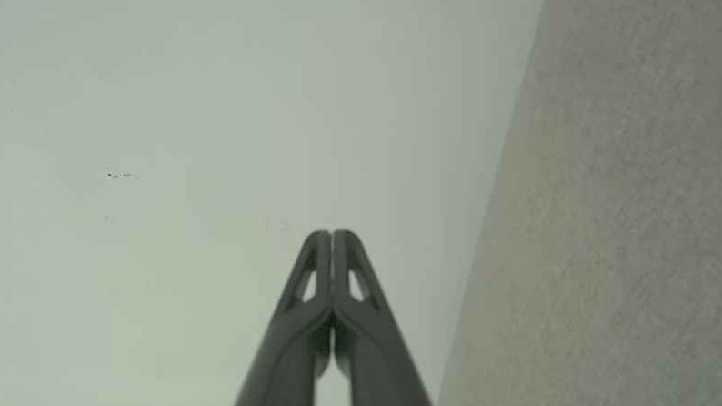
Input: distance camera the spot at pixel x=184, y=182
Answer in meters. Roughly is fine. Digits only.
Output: 0.65
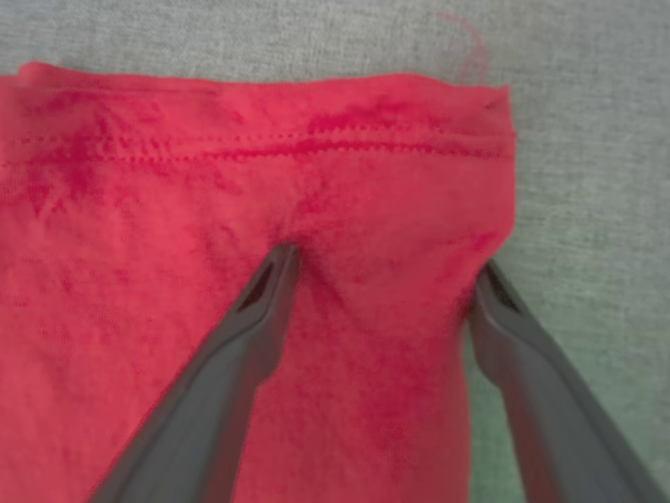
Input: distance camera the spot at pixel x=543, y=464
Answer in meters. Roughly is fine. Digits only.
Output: 0.06
